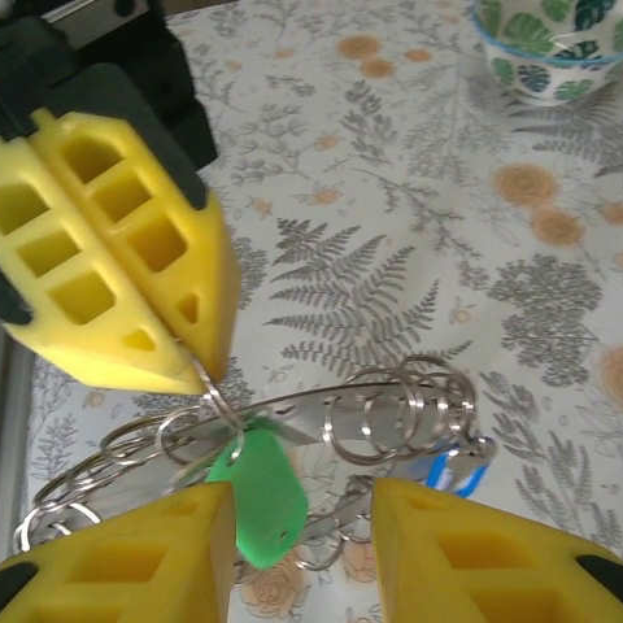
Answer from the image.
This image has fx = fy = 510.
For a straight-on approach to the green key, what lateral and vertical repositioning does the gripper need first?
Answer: 0.7 centimetres left, 2.1 centimetres down
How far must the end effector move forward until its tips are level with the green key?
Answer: Around 1.2 centimetres
